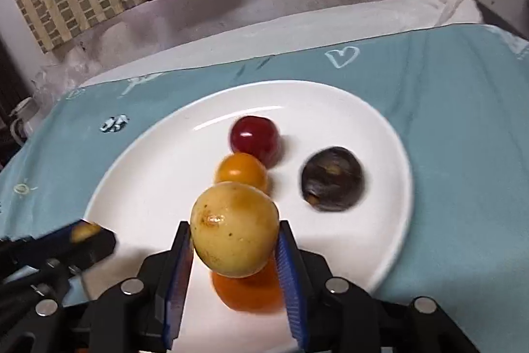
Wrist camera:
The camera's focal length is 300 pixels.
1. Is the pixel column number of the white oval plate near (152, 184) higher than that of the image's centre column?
no
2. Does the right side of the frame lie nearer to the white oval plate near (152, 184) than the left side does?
no
